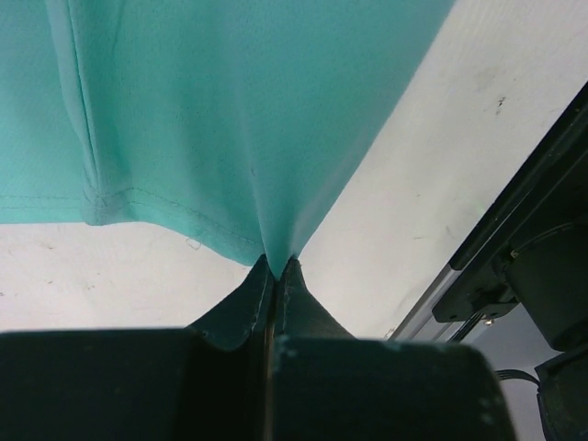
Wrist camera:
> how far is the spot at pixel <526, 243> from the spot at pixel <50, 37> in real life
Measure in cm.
~25.1 centimeters
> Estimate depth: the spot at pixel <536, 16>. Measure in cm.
The spot at pixel <536, 16> sits about 13.3 centimeters away.
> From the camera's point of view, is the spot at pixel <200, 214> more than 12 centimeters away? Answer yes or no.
Yes
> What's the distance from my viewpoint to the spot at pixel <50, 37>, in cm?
It's roughly 11.1 centimeters from the lens.
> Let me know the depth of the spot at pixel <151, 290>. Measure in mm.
About 221 millimeters.
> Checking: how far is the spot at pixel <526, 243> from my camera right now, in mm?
Estimated at 216 millimeters.
